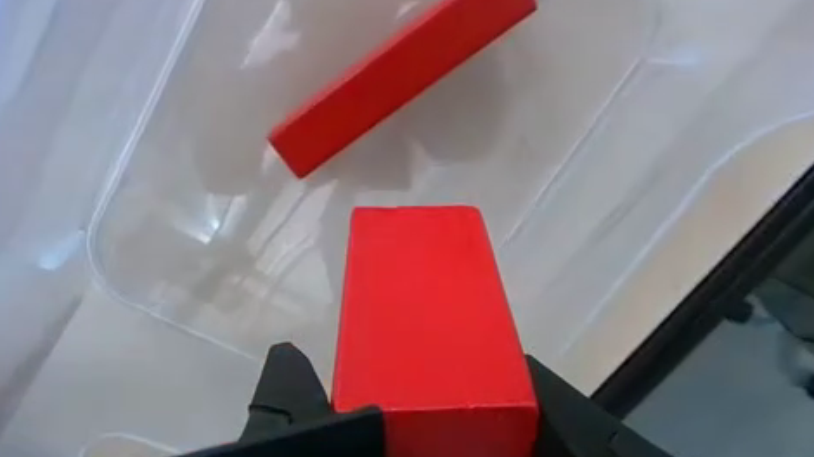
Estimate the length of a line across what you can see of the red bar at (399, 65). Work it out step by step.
True span ≈ 1.5 cm
Edge pixels: (385, 45), (419, 92)
Apparent span = sqrt((419 - 385)^2 + (92 - 45)^2) = 58 px
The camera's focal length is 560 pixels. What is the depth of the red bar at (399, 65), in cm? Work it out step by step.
Distance = focal length * true span / apparent span = 560 * 1.5 / 58 = 14.5 cm
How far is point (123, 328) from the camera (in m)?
0.195
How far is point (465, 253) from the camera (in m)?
0.110
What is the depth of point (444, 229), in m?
0.118
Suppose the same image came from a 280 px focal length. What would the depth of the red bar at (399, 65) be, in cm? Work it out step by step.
Distance = focal length * true span / apparent span = 280 * 1.5 / 58 = 7.2 cm
